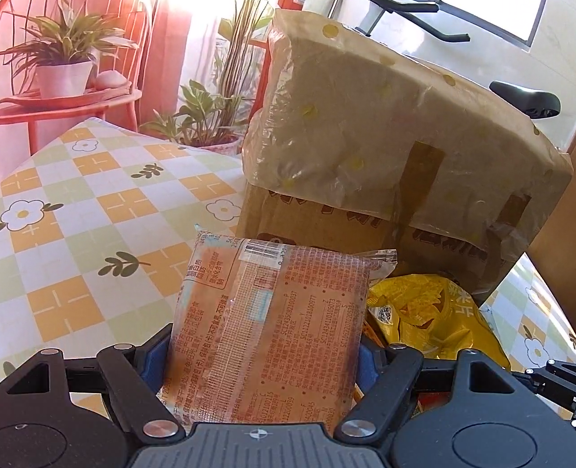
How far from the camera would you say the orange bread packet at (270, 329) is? 123 millimetres
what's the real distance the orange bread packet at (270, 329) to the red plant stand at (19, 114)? 806 millimetres
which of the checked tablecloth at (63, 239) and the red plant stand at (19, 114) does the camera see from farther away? the red plant stand
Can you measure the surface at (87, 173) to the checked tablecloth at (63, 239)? 128 millimetres
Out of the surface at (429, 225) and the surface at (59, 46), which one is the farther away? the surface at (59, 46)
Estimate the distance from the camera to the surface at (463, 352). 90 millimetres
